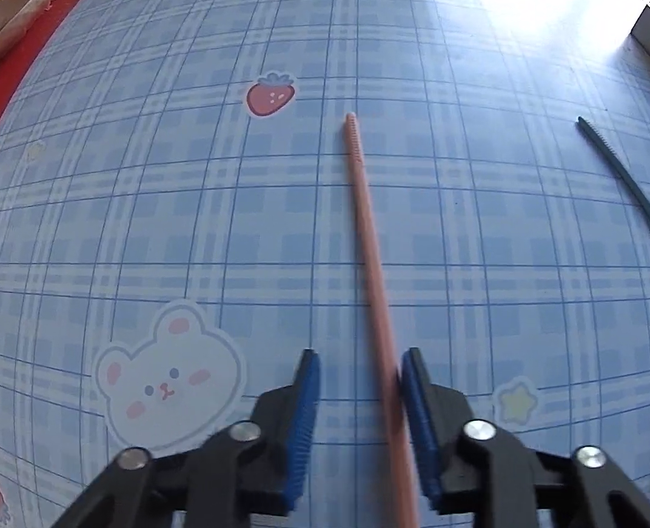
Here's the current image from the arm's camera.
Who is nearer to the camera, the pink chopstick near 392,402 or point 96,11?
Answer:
The pink chopstick near 392,402.
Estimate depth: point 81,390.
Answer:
About 13.1 centimetres.
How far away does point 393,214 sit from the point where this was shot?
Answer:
About 14.8 centimetres.
